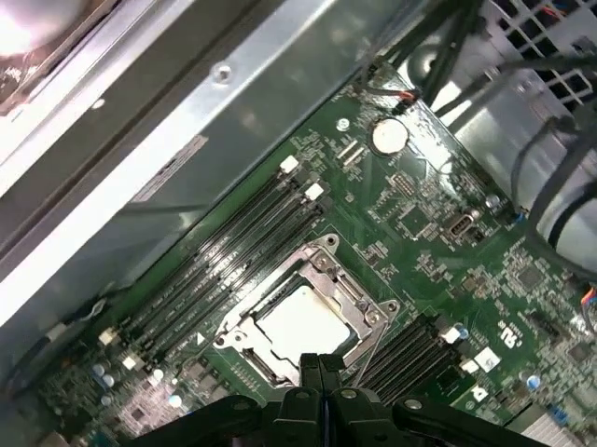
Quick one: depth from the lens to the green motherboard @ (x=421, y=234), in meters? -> 0.226 meters
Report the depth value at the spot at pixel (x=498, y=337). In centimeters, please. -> 23.0 centimeters
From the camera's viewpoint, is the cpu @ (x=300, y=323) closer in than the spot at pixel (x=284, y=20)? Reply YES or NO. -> NO
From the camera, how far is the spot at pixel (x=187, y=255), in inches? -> 9.0 inches
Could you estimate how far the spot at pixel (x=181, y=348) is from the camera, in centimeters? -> 23.5 centimeters
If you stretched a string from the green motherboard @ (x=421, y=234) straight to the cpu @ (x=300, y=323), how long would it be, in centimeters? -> 9.1 centimeters
